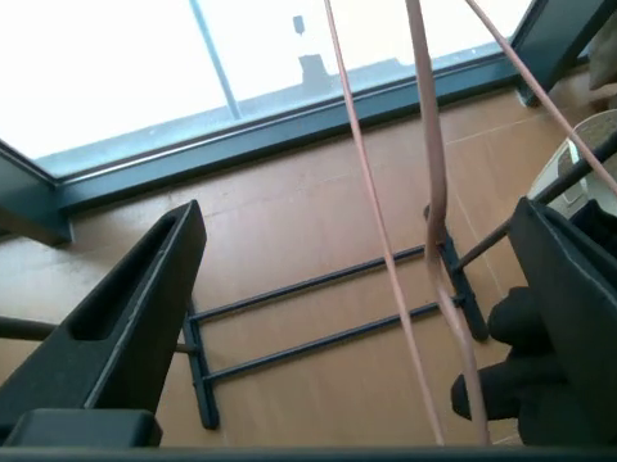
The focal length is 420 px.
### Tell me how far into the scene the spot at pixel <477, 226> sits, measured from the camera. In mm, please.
It's 1219 millimeters away.

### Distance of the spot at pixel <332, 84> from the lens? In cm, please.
About 129.8 centimeters from the camera.

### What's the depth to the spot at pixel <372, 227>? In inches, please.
Maybe 48.4 inches.

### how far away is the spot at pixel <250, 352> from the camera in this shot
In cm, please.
Looks like 113.6 centimeters.

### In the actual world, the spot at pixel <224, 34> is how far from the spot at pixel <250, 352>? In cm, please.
Close to 80.5 centimeters.

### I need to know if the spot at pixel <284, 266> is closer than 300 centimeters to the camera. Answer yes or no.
yes

